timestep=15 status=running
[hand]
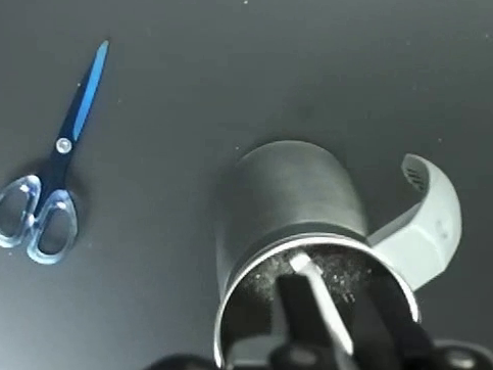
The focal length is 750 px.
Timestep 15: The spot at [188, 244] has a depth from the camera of 54 cm.
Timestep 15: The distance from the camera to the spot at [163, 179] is 53 cm.
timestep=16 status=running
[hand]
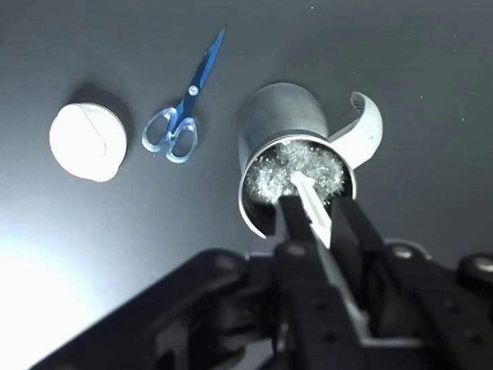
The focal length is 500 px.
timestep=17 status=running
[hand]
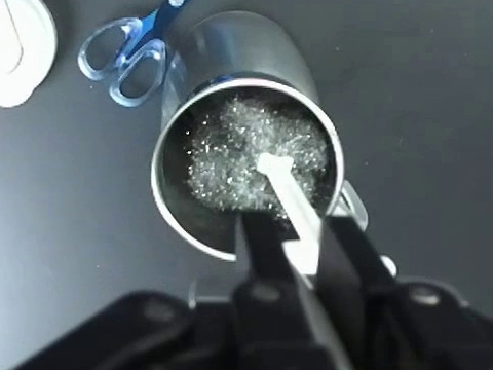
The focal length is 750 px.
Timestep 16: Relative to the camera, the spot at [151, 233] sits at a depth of 63 cm.
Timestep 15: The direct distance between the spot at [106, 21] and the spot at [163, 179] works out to 11 cm.
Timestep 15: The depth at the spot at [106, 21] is 51 cm.
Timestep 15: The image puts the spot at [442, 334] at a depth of 56 cm.
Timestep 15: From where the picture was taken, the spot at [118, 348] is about 55 cm away.
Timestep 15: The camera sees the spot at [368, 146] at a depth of 53 cm.
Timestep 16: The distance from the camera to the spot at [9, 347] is 69 cm.
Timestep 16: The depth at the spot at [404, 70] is 57 cm.
